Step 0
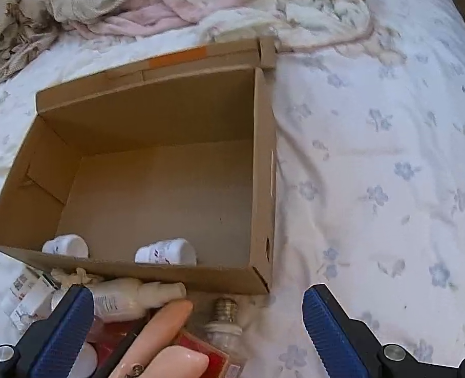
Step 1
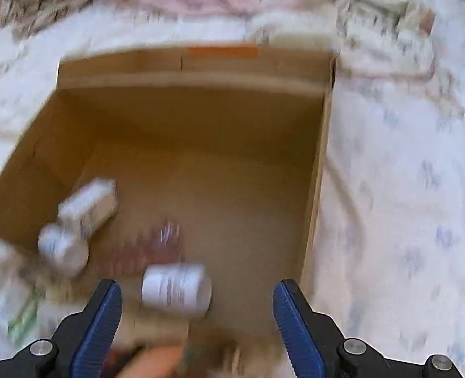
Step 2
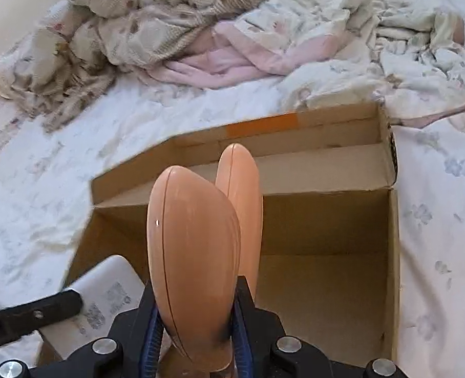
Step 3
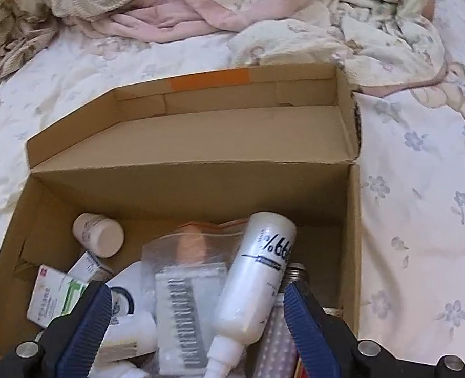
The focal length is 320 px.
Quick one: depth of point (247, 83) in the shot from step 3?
35.2 centimeters
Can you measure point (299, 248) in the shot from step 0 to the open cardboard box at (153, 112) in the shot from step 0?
21.1 centimeters
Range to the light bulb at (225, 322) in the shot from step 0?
24.4 centimeters
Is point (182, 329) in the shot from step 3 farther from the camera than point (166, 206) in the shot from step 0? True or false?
False
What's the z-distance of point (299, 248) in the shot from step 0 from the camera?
28.4 centimeters
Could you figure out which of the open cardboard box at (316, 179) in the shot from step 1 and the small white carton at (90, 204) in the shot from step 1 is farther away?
The small white carton
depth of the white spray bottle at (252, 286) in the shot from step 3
20.8 centimeters
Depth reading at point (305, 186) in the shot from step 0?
31.7 centimeters
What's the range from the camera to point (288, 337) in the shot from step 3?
20.5 centimeters
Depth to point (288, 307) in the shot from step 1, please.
9.9 centimeters
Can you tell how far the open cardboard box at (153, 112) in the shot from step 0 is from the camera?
33.6 centimeters
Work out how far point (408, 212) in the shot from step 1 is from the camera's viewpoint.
27.7 centimeters
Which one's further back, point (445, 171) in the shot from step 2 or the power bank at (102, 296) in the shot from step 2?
Point (445, 171) in the shot from step 2
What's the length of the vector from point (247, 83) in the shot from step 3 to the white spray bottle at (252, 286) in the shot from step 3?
23.7 centimeters
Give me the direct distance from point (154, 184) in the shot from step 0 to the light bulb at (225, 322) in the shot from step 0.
18.5 centimeters
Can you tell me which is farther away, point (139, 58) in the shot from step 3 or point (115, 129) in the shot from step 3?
Point (139, 58) in the shot from step 3
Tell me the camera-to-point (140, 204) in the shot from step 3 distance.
27.9 centimeters
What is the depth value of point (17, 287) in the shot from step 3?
23.1 centimeters
